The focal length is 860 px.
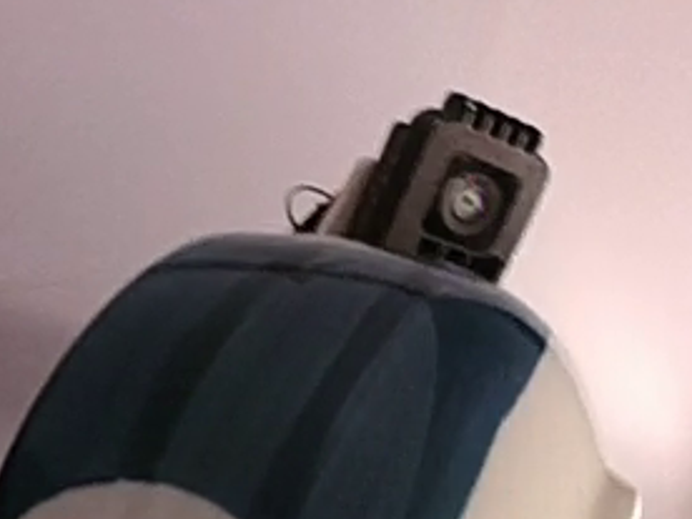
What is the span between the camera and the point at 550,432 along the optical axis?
3.44 inches

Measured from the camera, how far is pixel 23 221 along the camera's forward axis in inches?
25.66

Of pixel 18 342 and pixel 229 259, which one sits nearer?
pixel 229 259

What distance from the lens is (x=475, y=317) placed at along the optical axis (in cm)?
8.9

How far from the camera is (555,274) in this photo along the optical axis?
745 mm

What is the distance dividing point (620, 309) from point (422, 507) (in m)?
0.727

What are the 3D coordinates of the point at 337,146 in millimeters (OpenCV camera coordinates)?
(-7, -92, 698)

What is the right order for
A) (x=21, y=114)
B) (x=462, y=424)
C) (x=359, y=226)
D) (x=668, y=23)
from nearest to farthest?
1. (x=462, y=424)
2. (x=359, y=226)
3. (x=21, y=114)
4. (x=668, y=23)

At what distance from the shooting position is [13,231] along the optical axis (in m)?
0.651

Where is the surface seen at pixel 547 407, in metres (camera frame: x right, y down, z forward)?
(0.021, 0.015, 0.088)

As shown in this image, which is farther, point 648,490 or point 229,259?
point 648,490

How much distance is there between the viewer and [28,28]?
0.640 meters

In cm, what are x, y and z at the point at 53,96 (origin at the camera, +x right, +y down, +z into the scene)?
(-22.9, -13.2, 64.8)

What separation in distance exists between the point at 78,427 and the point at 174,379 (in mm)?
11

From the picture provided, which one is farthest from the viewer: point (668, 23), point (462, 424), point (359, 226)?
point (668, 23)

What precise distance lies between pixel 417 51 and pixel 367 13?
0.170 feet

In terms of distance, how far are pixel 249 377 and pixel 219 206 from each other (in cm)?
60.9

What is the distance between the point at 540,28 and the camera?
2.366ft

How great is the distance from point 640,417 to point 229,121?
0.462 m

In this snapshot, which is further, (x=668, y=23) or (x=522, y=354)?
(x=668, y=23)

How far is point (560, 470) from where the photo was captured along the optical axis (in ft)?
0.285

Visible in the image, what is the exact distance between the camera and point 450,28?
0.706m

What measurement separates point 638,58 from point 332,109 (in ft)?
0.943
